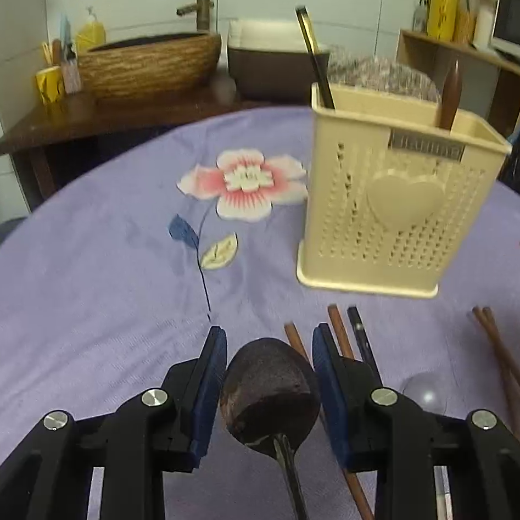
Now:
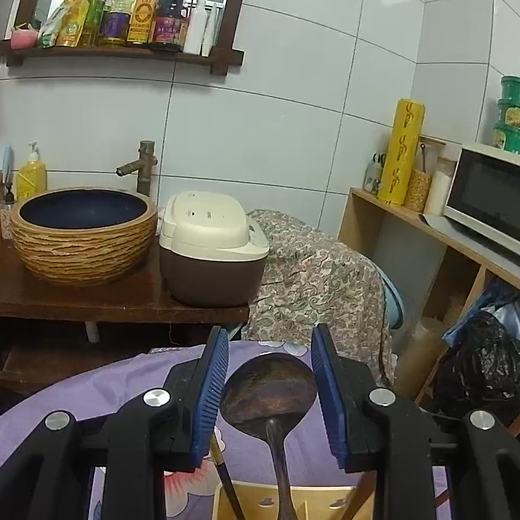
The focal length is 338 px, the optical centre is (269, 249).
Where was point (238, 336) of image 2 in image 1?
hidden
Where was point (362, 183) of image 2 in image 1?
[411, 25]
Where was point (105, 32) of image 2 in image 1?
out of view
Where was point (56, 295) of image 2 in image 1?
[128, 109]
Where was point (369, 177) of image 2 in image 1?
[417, 19]
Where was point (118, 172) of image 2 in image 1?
[179, 12]
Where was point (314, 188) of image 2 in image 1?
[366, 27]
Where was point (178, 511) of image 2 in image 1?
[260, 217]
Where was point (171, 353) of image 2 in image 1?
[247, 112]
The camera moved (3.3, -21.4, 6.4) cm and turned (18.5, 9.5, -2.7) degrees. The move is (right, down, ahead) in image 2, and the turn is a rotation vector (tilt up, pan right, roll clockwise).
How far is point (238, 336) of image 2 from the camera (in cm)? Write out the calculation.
Match in image 1: hidden, so can't triangulate
Depth ≈ 75.6 cm
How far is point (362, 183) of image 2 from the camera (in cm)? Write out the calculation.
Match in image 1: (411, 25)
Lens distortion: too large to triangulate
Depth ≈ 125.6 cm
